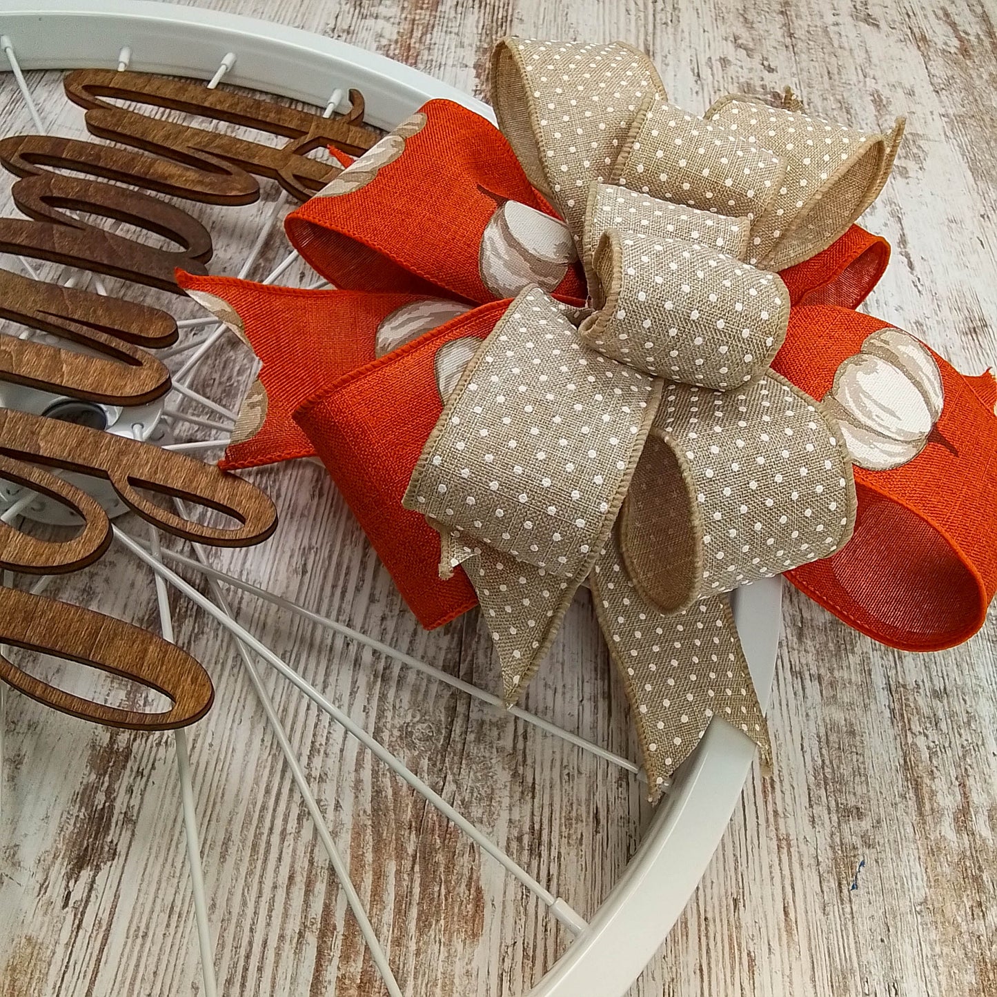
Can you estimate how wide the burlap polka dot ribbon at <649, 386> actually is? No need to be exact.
~11 centimeters
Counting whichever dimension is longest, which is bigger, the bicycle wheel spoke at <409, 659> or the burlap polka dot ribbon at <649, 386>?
the burlap polka dot ribbon
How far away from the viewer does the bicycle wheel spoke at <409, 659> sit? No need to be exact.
~45 centimeters
